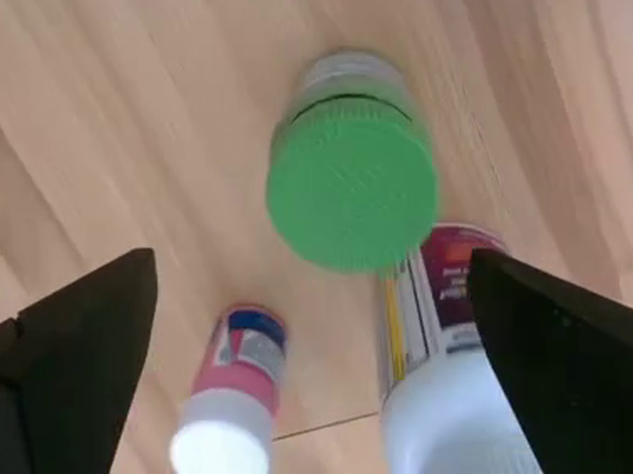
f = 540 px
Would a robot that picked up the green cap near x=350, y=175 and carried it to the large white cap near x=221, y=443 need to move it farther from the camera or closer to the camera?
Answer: Farther
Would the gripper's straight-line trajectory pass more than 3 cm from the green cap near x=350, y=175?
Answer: No
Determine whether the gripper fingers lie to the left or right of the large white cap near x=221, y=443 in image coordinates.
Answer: Right
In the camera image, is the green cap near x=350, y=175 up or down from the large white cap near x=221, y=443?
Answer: Up
